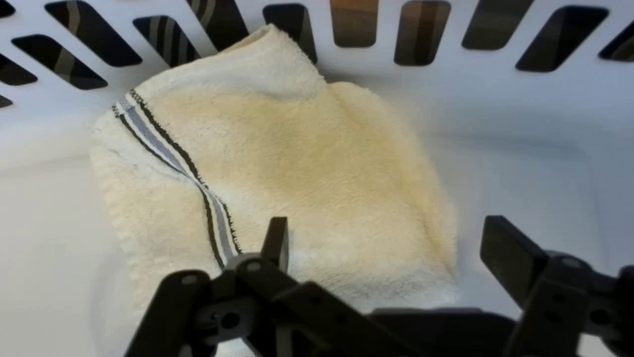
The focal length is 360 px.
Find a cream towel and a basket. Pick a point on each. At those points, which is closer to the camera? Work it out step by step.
Cream towel: pixel (307, 164), depth ≈ 18.6 cm
Basket: pixel (471, 109), depth ≈ 21.1 cm
Depths: 18.6 < 21.1
Closer: cream towel
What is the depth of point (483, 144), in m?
0.21
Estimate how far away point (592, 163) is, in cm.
20.5
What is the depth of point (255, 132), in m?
0.18
